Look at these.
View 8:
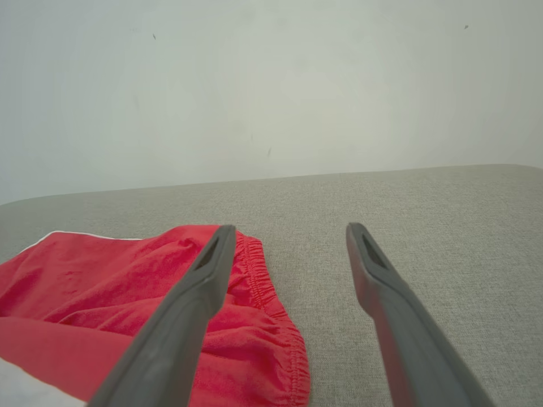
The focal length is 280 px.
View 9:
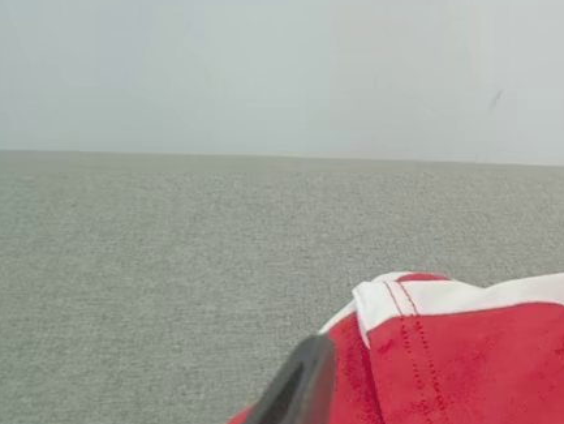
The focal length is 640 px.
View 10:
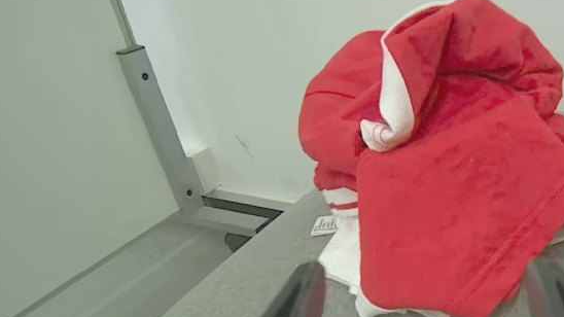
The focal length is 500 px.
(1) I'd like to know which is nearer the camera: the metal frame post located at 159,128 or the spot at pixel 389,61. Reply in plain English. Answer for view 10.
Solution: Should be the spot at pixel 389,61.
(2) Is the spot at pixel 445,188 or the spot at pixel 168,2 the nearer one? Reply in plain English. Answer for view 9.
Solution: The spot at pixel 445,188 is closer to the camera.
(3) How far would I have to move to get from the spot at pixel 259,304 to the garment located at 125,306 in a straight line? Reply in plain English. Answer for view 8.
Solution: Close to 4.0 inches.
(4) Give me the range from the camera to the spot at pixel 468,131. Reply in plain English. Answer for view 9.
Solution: Depth: 24.3 inches.
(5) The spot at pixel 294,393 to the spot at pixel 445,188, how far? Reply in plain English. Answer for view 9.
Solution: Approximately 12.4 inches.
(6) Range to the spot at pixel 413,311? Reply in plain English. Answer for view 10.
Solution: 10.2 inches.
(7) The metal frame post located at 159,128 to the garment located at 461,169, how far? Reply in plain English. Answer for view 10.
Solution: I'd say 34.1 inches.
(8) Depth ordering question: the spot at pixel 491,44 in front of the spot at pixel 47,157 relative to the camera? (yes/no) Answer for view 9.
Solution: no
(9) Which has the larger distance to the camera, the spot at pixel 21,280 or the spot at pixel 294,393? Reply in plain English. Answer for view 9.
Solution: The spot at pixel 21,280 is deeper.
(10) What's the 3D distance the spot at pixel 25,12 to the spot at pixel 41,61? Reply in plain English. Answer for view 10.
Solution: roughly 2.7 inches
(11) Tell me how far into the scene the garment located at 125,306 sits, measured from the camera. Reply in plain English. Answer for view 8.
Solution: 8.5 inches, roughly.
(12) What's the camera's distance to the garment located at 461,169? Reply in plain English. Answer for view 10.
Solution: Somewhere near 10.2 inches.
